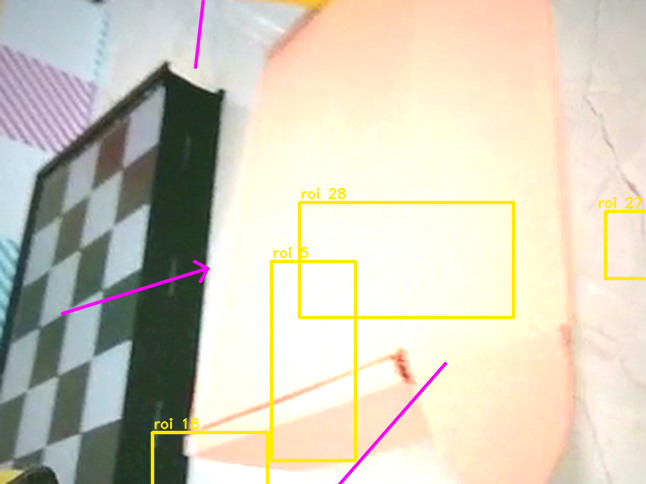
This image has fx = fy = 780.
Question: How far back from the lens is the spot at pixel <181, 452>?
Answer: about 40.4 cm

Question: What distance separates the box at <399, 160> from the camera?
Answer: about 19.8 cm

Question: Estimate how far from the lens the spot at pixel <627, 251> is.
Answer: about 24.5 cm

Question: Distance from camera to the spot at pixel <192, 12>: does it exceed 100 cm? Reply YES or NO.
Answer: NO

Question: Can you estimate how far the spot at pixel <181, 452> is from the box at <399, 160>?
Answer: about 25.8 cm

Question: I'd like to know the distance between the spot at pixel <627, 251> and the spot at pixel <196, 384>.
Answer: about 25.3 cm

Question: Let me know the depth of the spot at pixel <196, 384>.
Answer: about 42.3 cm

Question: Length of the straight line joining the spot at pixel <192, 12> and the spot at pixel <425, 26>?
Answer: about 43.6 cm

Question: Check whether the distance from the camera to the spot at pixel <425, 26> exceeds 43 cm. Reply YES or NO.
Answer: NO

